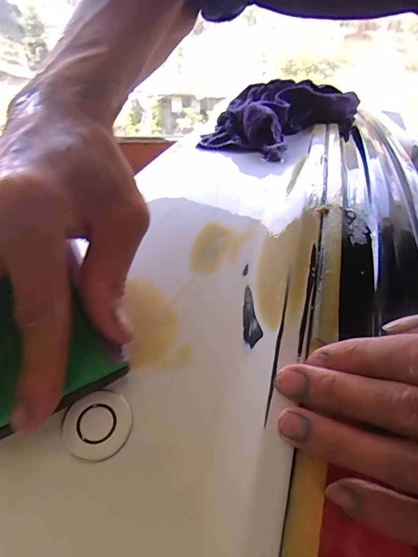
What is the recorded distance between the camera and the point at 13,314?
161 millimetres

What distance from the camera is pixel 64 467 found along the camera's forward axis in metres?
0.176

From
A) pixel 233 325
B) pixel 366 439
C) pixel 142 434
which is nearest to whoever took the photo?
pixel 366 439

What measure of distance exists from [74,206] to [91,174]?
19 mm

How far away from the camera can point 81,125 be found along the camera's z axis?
187mm

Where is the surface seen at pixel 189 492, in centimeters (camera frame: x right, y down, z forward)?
(-0.8, 8.9, 16.5)

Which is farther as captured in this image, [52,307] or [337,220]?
[337,220]

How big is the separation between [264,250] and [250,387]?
0.098m

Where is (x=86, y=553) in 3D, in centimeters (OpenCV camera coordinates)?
(-5.2, 11.7, 16.9)

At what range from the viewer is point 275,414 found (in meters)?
0.176

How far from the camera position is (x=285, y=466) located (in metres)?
0.167

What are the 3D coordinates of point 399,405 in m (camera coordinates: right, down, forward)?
(0.072, 0.048, 0.150)

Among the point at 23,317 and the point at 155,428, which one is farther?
the point at 155,428

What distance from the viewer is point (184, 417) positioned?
0.184 metres

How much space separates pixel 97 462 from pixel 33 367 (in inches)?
2.07

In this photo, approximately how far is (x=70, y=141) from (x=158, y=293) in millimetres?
94

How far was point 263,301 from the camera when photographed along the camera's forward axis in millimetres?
220

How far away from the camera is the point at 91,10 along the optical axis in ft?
0.805

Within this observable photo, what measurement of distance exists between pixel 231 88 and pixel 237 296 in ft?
2.297

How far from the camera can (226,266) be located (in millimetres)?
248

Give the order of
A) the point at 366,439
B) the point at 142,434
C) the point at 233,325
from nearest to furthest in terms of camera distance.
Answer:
the point at 366,439 → the point at 142,434 → the point at 233,325

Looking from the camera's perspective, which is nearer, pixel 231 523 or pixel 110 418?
pixel 231 523

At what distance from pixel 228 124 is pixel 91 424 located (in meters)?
0.342
